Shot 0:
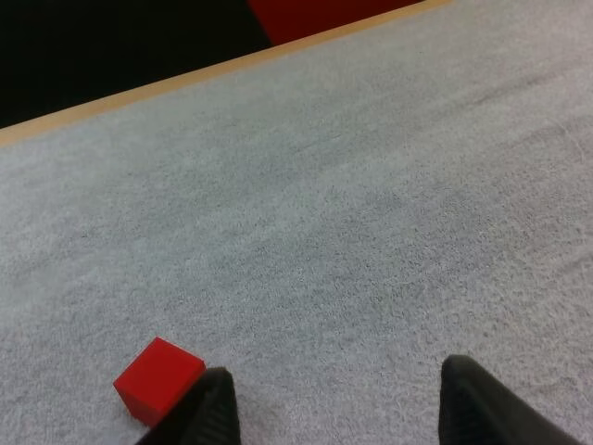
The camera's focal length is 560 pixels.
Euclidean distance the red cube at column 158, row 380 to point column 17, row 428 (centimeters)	11.0
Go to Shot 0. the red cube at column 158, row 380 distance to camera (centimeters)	33.8
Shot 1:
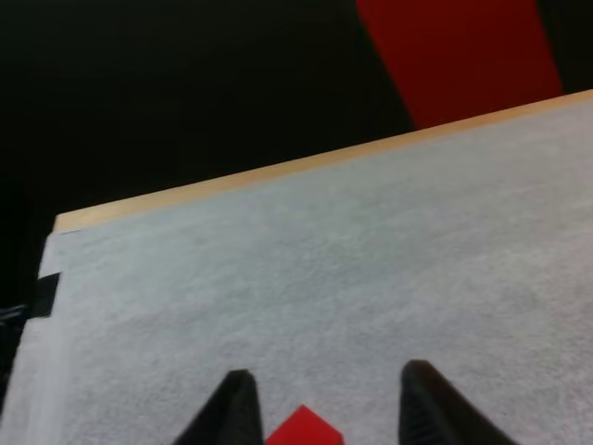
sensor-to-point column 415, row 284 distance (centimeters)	54.1
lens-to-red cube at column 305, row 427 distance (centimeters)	39.2
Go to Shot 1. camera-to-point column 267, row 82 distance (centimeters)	100.9
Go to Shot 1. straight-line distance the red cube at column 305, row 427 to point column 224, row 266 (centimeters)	25.3
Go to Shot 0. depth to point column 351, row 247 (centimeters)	45.6
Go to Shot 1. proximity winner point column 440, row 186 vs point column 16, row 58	point column 440, row 186
